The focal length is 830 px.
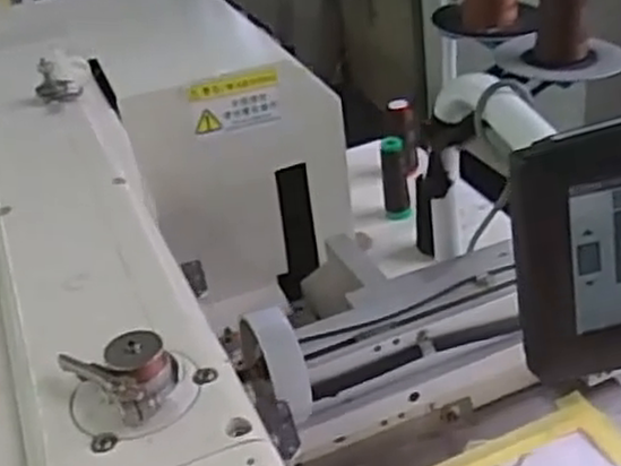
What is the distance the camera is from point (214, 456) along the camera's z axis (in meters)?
0.320

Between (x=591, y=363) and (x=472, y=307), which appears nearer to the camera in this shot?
(x=591, y=363)

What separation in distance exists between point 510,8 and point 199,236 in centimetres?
41.2

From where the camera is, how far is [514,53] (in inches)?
32.37

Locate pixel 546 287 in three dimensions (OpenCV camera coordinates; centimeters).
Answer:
(12.7, 2.9, 44.0)

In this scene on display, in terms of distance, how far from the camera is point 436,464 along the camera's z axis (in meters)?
0.631

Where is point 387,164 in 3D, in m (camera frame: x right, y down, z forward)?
(0.106, -0.094, 1.133)

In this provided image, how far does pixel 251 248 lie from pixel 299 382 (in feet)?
1.384

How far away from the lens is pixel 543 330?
448 millimetres

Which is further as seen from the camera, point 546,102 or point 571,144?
point 546,102

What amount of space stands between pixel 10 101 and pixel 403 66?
2340 mm

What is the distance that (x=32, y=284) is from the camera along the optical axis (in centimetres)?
44.5

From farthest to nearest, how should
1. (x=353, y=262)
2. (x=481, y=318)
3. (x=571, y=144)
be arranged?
1. (x=353, y=262)
2. (x=481, y=318)
3. (x=571, y=144)

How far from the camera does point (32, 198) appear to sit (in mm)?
514

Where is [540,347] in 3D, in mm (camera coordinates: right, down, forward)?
(127, 63, 452)

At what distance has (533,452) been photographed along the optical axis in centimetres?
62.7

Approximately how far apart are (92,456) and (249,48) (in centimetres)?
70.9

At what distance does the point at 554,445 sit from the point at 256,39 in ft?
1.877

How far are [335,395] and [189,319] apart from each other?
0.225 m

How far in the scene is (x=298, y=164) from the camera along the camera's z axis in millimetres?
807

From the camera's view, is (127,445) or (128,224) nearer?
(127,445)

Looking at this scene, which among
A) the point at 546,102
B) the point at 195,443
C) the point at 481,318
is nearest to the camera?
the point at 195,443

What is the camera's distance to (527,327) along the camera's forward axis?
45.2cm
